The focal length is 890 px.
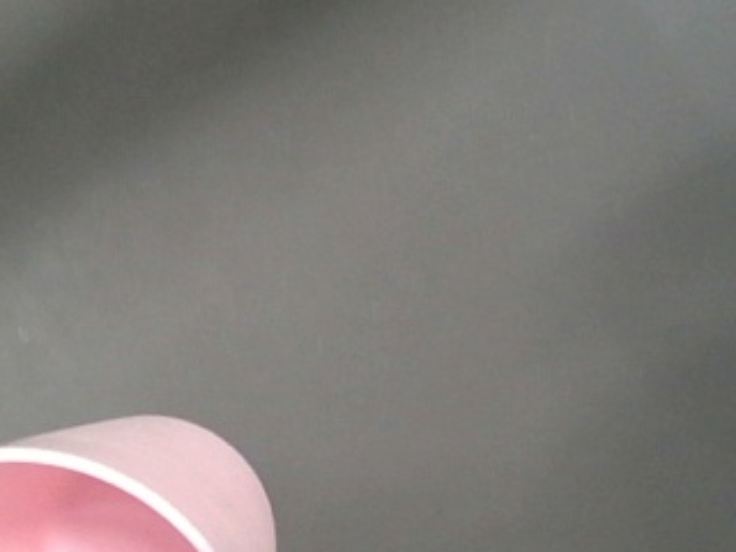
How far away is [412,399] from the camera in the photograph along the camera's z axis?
0.59m

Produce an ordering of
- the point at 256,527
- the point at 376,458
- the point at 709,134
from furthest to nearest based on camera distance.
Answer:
the point at 376,458, the point at 709,134, the point at 256,527

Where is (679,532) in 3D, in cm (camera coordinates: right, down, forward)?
(20.5, 17.0, 59.1)

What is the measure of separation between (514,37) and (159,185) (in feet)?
0.79

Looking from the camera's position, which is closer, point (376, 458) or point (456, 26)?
point (456, 26)

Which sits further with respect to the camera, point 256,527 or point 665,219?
point 665,219

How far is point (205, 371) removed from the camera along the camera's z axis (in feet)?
1.96

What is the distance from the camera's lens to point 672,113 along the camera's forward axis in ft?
1.82

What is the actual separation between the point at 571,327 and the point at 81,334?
0.33 meters

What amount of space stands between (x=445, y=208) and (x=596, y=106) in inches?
4.29

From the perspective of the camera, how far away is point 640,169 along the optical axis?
1.838ft

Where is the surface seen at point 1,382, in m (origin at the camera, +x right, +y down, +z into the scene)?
(-0.259, 0.075, 0.607)

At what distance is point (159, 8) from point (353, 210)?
177mm

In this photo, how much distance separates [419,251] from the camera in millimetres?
576

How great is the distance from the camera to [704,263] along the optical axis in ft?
1.85

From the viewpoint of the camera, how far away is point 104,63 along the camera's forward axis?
0.57m

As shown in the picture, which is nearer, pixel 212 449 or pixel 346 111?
pixel 212 449

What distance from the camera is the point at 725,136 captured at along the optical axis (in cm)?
55.5

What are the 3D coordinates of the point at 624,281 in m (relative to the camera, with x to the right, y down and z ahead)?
(0.160, 0.004, 0.570)

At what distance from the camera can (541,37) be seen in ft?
1.82

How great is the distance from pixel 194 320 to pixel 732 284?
13.52 inches

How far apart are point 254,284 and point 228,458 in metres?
0.39

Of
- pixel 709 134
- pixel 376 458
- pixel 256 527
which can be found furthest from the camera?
pixel 376 458
